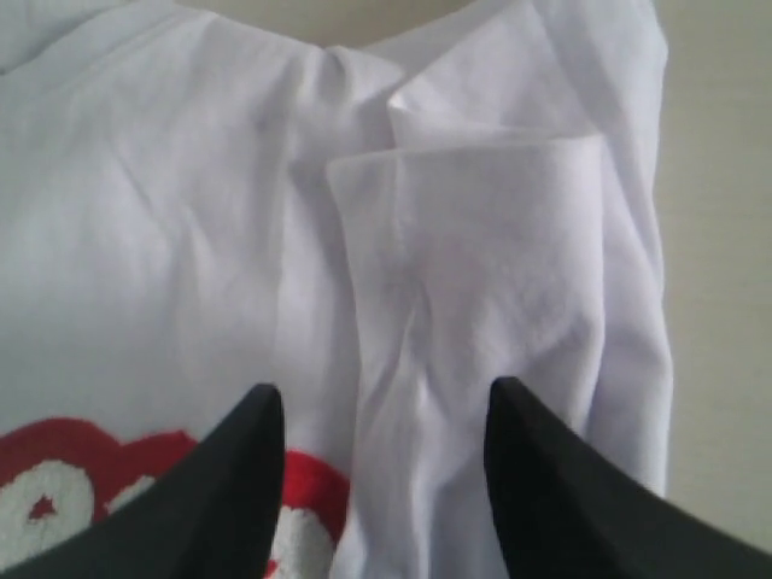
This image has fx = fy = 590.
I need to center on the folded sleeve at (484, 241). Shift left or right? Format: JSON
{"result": "right"}
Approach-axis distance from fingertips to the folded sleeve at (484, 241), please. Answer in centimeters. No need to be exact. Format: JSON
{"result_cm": 4}
